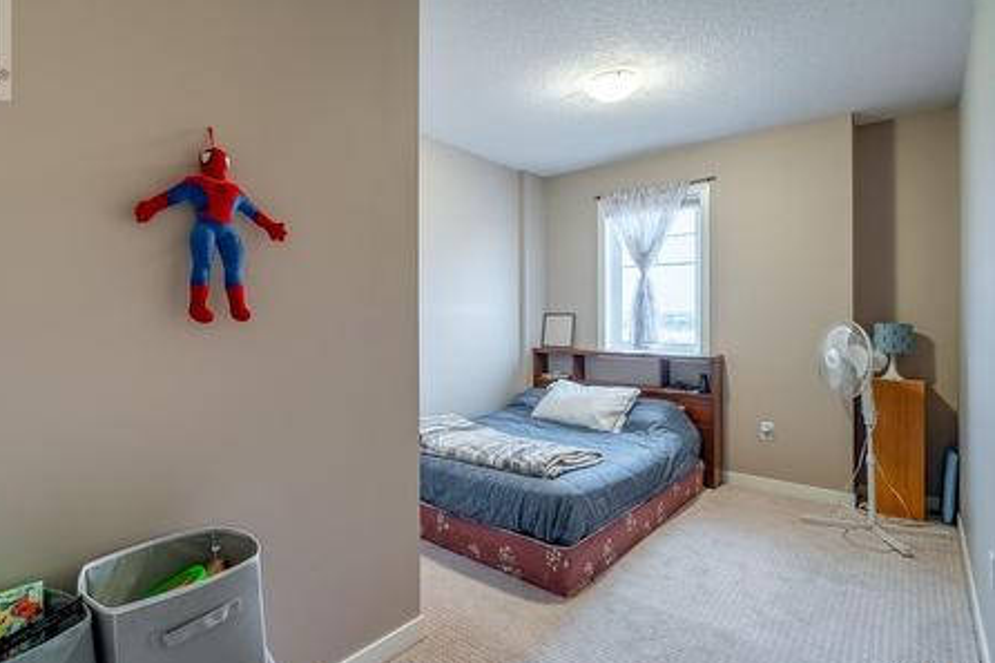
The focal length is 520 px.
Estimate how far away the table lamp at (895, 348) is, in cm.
320.3
